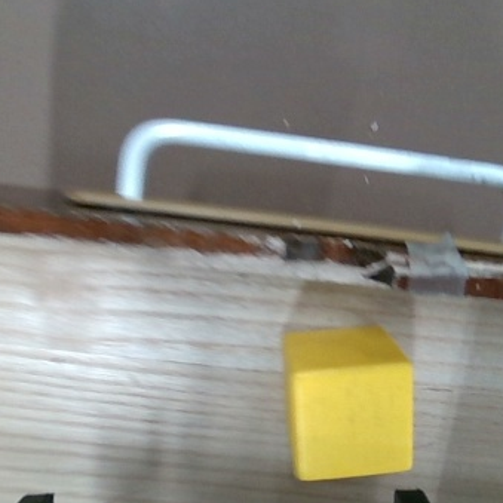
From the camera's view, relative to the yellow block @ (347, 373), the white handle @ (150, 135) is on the left.
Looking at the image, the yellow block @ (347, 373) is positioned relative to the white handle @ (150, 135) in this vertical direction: down.
